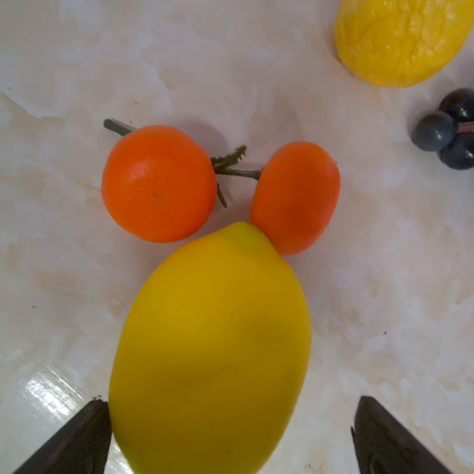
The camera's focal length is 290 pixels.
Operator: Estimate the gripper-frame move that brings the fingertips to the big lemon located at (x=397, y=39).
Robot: right 2.7in; up 4.2in; forward 3.2in
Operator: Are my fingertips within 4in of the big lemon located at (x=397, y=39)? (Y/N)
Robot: N
